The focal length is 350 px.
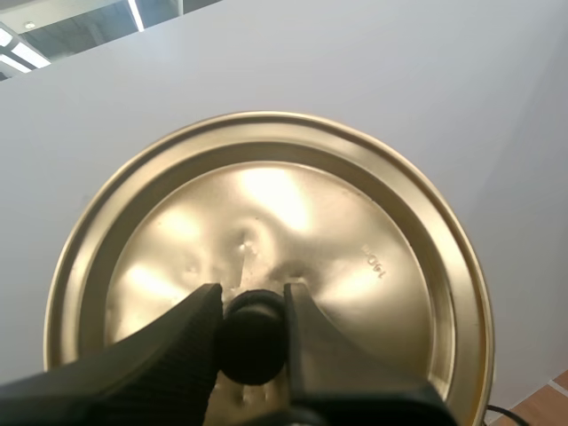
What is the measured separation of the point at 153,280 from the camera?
0.484ft

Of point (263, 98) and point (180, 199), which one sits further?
point (263, 98)

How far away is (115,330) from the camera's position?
145 millimetres

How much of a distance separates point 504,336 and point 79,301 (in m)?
0.675

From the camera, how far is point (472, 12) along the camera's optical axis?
0.477 metres

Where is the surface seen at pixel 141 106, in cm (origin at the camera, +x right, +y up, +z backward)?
(-17.3, 12.3, -39.9)

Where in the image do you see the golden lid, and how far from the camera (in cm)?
(355,239), 14.5 cm

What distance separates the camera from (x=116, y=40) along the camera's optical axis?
37.6 cm

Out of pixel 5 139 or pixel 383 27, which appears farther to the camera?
pixel 383 27

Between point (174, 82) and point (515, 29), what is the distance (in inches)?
19.20

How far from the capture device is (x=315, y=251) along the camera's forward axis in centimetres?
14.5

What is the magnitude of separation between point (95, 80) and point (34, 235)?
0.643 feet

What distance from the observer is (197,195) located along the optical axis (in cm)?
15.1

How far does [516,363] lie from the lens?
2.027 feet

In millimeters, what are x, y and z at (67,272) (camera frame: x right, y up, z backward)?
(-92, -25, -141)

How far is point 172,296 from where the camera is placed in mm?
145

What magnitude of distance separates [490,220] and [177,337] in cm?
57.8

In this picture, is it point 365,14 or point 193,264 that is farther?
point 365,14
